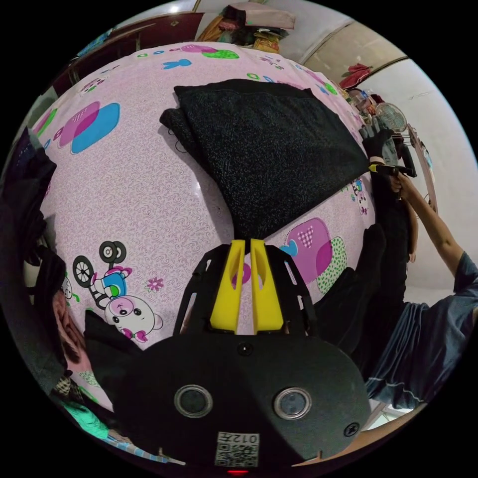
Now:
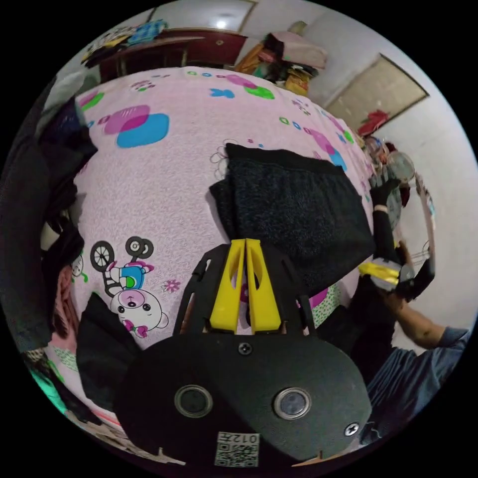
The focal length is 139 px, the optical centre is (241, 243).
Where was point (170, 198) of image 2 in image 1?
[130, 188]
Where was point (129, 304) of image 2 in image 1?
[121, 312]
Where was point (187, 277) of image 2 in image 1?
[169, 272]
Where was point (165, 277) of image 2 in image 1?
[145, 276]
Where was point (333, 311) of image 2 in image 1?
[340, 275]
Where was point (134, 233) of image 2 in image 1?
[103, 239]
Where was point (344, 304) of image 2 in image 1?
[352, 265]
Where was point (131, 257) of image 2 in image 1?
[107, 264]
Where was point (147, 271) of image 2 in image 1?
[127, 275]
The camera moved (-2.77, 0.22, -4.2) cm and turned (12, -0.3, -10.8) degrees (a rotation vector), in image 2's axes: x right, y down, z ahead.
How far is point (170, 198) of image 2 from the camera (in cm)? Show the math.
Same point in image 1: (130, 188)
Lens distortion: too large to triangulate
Depth ≈ 23.2 cm
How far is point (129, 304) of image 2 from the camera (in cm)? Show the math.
Same point in image 1: (121, 312)
Lens distortion: too large to triangulate
Depth ≈ 18.3 cm
